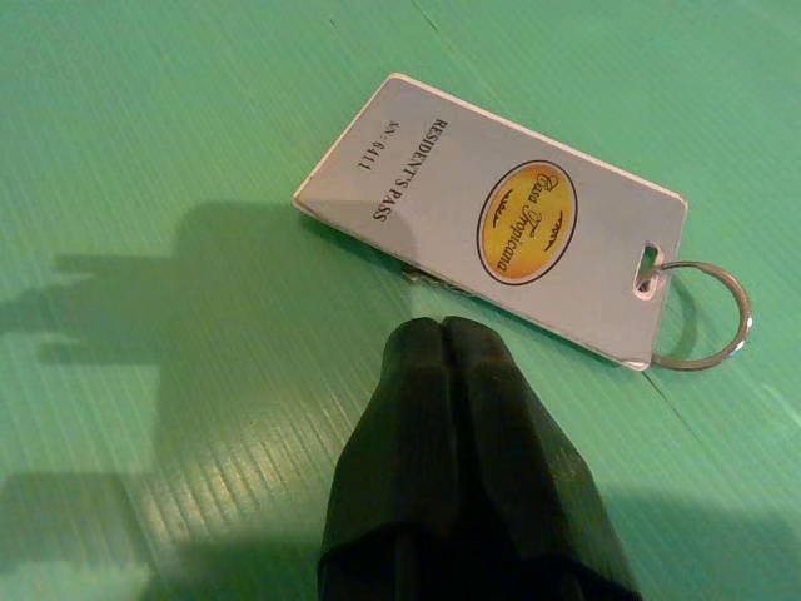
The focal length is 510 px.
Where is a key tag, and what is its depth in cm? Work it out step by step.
Pixel: (501, 226)
Endpoints: (340, 137), (750, 325)
Size in pixels = √((750 − 340)² + (325 − 137)²) = 451 px
True size ≈ 10.1 cm
Distance from the camera = focal length × true size / size in pixels = 510 × 10.1 / 451 = 11.4 cm
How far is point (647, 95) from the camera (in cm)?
13.4
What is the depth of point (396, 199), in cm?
11.3
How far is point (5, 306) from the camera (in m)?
0.11
